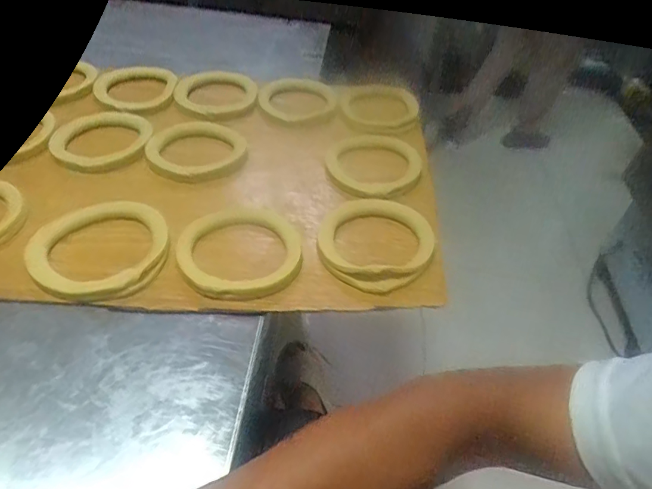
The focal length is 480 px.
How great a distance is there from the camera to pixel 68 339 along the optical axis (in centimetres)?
50.8

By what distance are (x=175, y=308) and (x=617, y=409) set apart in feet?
1.424

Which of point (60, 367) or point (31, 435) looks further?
point (60, 367)

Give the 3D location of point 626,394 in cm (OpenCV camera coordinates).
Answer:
(17.6, 8.8, 27.8)

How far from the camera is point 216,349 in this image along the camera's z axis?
0.505 metres

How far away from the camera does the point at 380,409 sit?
0.379 meters

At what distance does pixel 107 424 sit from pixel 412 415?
0.940 ft

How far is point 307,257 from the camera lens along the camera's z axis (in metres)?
0.599

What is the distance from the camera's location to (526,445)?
32.5cm

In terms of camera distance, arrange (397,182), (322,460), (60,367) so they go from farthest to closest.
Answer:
(397,182), (60,367), (322,460)

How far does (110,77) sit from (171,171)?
0.301 metres

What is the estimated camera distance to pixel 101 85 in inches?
35.14

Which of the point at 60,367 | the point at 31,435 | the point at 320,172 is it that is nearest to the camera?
the point at 31,435

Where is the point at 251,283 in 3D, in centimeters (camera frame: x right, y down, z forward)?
(-8.9, 4.7, 56.9)

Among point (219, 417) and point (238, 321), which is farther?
point (238, 321)

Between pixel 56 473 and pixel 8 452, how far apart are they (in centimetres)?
5.1

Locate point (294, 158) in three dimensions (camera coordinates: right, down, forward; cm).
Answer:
(-5.6, -15.5, 85.2)

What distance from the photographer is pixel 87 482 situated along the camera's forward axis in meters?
0.417

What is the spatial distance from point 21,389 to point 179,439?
17.1 centimetres

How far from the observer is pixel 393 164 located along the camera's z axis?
829 millimetres

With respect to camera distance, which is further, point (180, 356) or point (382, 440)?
point (180, 356)

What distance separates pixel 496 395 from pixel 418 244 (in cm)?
29.8

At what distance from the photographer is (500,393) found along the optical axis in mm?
354
